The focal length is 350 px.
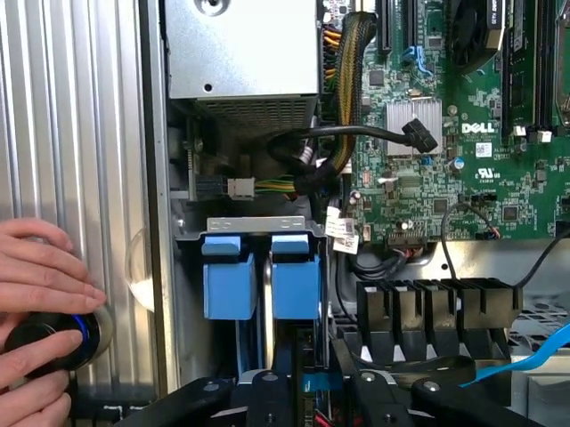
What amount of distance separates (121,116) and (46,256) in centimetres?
13.8

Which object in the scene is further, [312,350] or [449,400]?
[312,350]

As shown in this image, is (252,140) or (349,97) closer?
(349,97)

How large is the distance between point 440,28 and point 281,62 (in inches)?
8.24

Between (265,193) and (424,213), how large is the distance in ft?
0.486

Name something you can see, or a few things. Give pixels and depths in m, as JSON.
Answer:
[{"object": "disk", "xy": [296, 290], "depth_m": 0.161}, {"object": "motherboard", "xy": [481, 160], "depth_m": 0.290}]

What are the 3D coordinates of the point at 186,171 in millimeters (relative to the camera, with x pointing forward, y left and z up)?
(177, 49, 24)

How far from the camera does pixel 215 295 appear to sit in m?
0.161

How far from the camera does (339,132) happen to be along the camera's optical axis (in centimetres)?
20.8

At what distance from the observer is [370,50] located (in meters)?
0.286

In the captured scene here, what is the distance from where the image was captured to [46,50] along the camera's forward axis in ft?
1.039

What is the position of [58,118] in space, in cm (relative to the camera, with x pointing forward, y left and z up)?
(32.1, 20.9, 9.2)

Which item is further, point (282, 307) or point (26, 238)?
point (26, 238)

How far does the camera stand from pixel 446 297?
223mm

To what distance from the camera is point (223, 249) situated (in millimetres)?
155

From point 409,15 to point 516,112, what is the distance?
0.114 m

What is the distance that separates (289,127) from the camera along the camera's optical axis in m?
0.212

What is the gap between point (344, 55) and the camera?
0.205 m
